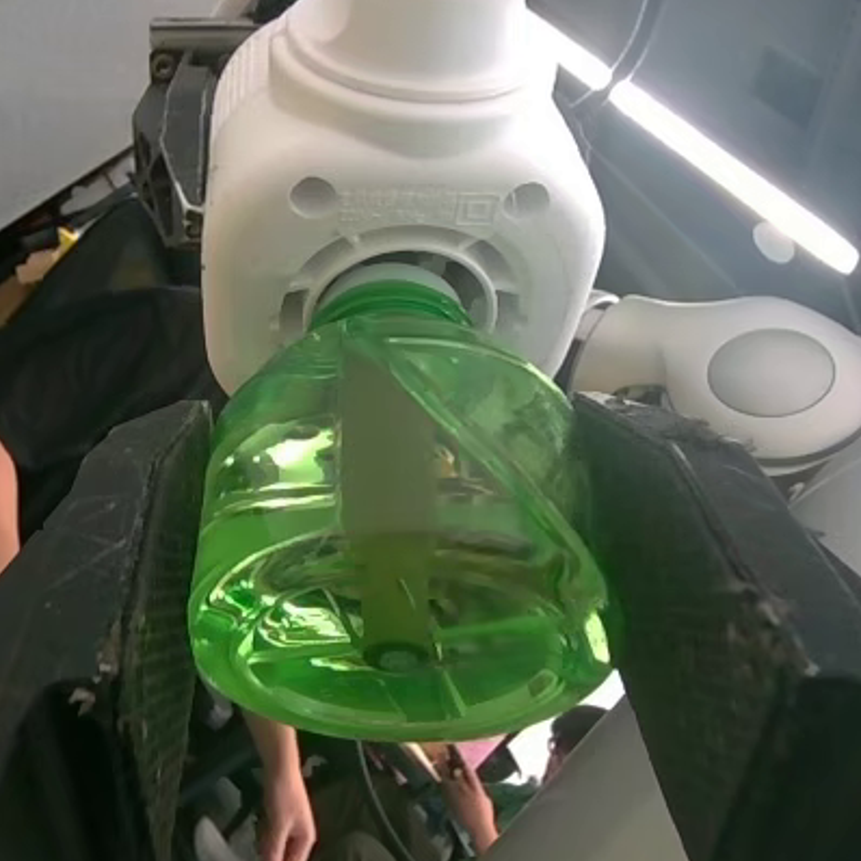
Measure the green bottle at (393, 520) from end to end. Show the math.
Actual size ≈ 5.3 cm
Opposite edges: (382, 280), (404, 738)
Size in the image = sqrt((404 - 382)^2 + (738 - 280)^2) = 459 px
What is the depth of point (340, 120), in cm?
9.7
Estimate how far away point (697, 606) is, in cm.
6.9
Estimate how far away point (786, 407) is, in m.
0.27
